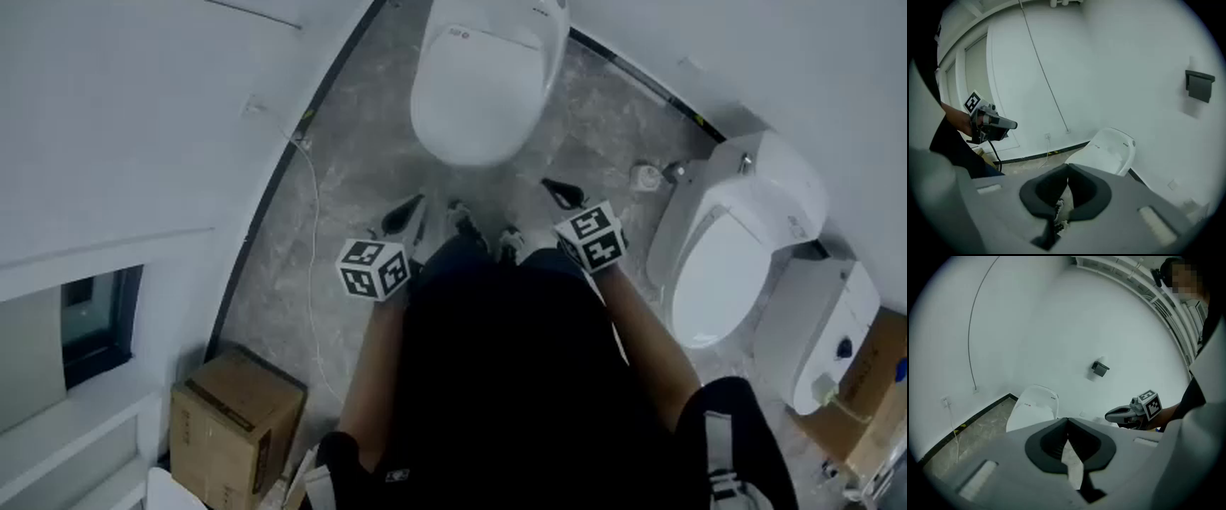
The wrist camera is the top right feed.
the toilet at x=1104, y=152 depth from viewpoint - 24.7 inches.
depth reading for pixel x=1121, y=116 - 31.8 inches.
pixel x=1126, y=157 z distance from camera - 18.5 inches.
less depth (pixel x=1011, y=92 vs pixel x=1042, y=137) - Pixel x=1011, y=92.
distance from camera to pixel x=1055, y=105 - 41.7 inches.
